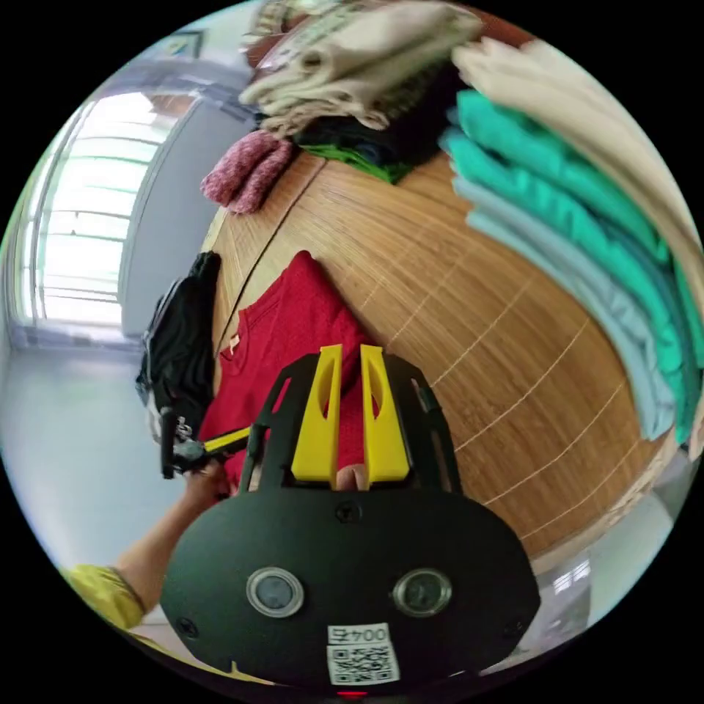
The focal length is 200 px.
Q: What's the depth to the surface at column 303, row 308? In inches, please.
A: 10.8 inches.
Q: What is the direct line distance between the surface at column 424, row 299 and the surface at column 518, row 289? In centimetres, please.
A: 9.7 centimetres.
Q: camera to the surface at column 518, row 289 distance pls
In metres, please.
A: 0.148 metres.
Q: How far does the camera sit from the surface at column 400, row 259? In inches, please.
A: 8.7 inches.
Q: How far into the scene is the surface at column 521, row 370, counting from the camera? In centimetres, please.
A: 14.5 centimetres.
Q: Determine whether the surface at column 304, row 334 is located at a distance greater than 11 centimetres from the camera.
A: Yes.
